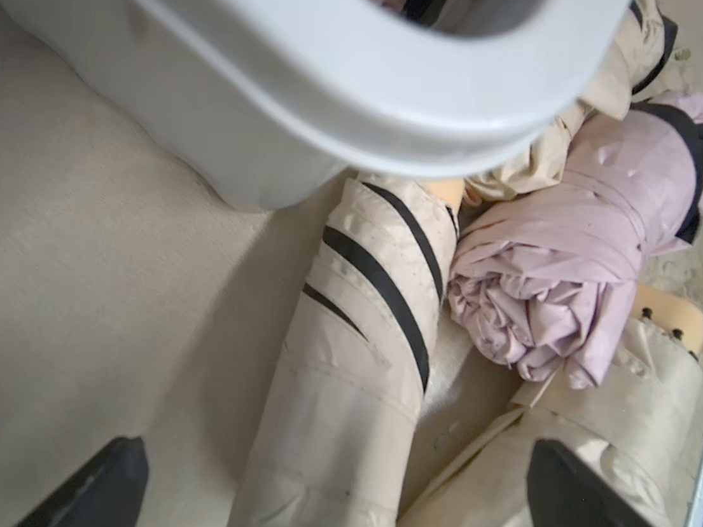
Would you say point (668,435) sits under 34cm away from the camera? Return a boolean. True
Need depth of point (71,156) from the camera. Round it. 16cm
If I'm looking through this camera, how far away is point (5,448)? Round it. 14cm
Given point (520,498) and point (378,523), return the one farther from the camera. Point (520,498)
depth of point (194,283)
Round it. 17cm
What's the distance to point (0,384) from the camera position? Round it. 14cm
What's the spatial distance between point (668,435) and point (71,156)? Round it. 25cm
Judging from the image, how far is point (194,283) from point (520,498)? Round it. 14cm
